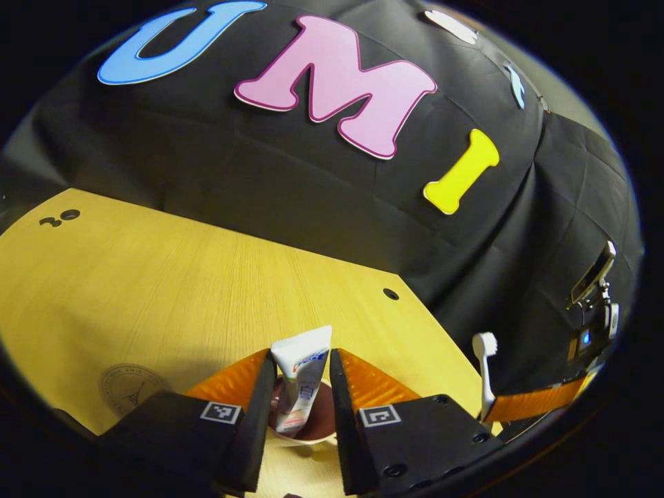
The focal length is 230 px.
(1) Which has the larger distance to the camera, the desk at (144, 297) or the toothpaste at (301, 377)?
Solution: The desk, by depth.
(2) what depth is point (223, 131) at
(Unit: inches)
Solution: Roughly 12.7 in from the viewpoint.
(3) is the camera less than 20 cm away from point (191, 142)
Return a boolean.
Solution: false
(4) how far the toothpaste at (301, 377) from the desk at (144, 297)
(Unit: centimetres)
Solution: ~25.0 cm
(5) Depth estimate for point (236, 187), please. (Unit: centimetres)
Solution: Roughly 41.8 cm.
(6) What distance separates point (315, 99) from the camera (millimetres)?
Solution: Estimated at 323 mm.
